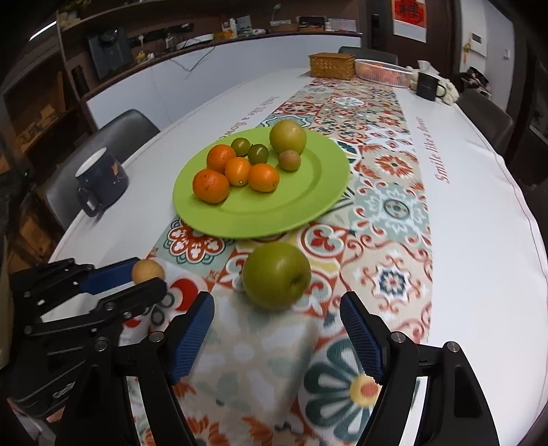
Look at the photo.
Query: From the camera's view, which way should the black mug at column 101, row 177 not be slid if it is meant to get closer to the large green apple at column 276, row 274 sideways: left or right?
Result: Left.
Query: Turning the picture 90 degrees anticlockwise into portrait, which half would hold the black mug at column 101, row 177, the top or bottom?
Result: Bottom.
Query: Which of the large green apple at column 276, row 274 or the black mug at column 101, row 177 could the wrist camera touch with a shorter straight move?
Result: The large green apple.
